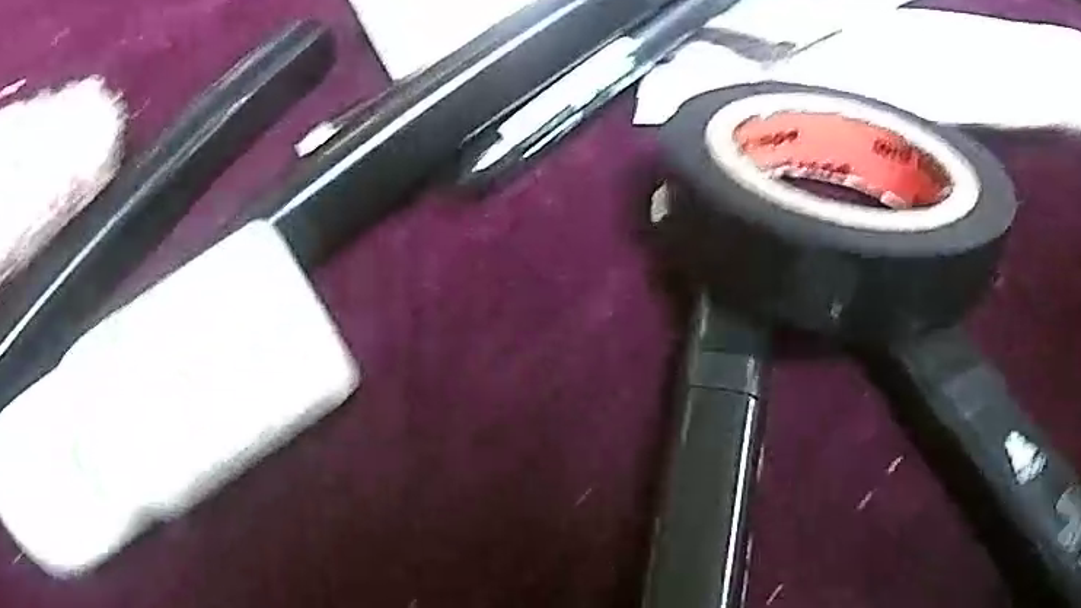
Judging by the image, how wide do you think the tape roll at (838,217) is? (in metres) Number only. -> 0.058
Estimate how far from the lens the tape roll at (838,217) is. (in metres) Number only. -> 0.137
